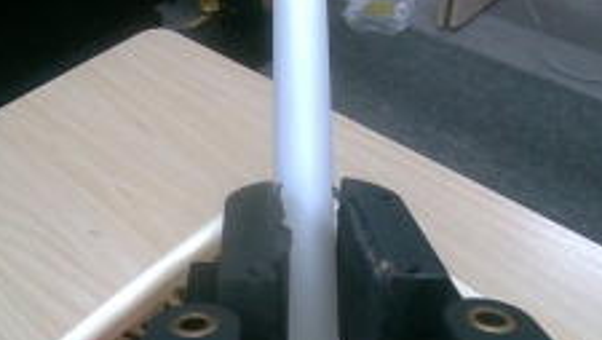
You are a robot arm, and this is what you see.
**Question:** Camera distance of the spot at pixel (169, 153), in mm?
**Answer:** ~439 millimetres

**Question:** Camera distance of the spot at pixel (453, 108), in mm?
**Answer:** ~1453 millimetres

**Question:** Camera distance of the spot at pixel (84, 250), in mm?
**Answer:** ~374 millimetres

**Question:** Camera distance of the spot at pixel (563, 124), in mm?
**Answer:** ~1405 millimetres

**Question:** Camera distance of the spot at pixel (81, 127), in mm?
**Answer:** ~463 millimetres

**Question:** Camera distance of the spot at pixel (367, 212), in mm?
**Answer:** ~90 millimetres

